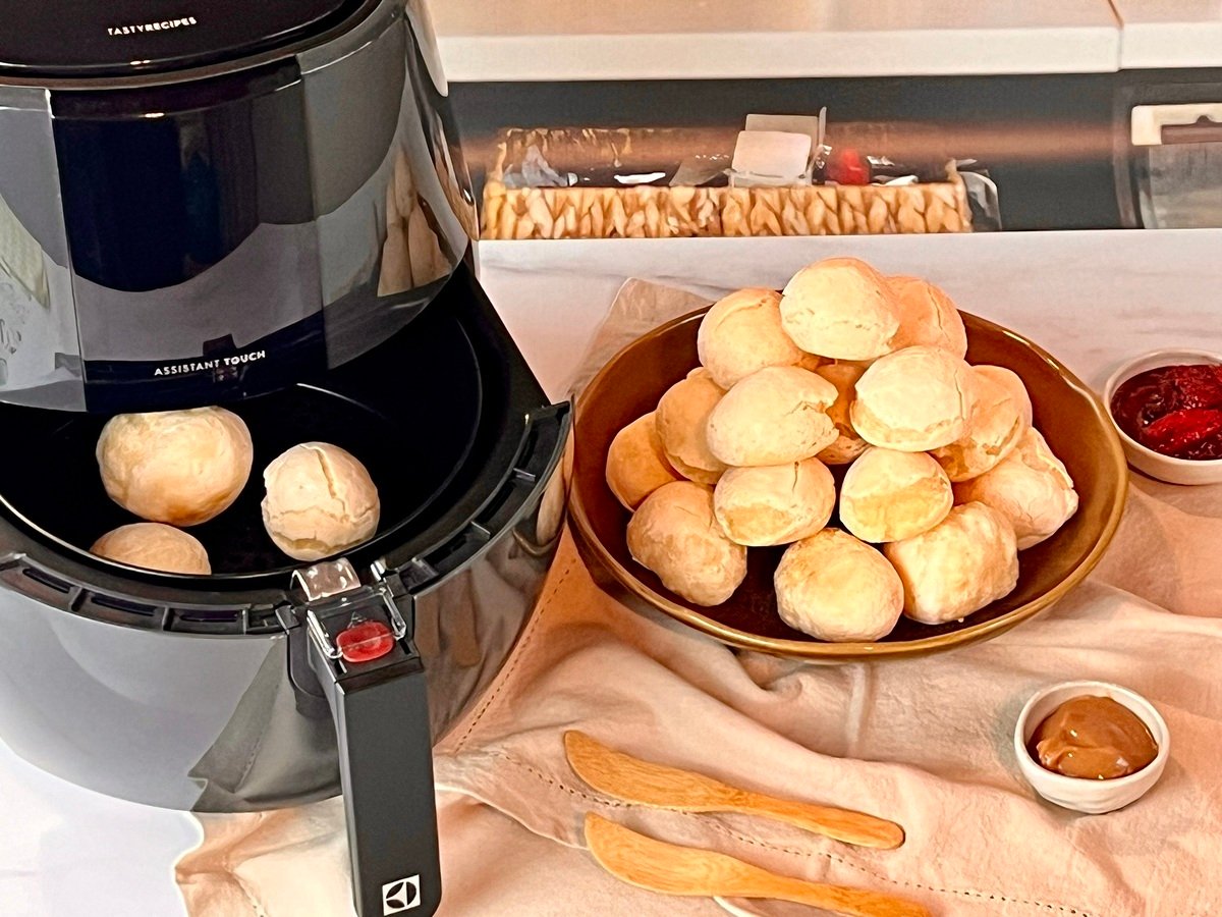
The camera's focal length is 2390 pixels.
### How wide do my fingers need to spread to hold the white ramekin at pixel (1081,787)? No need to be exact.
7 centimetres

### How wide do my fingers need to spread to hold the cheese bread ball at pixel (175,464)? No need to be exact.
6 centimetres

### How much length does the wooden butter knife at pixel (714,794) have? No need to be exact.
15 centimetres

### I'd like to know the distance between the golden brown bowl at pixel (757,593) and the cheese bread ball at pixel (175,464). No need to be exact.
28 centimetres

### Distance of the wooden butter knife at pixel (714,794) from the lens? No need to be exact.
103 centimetres

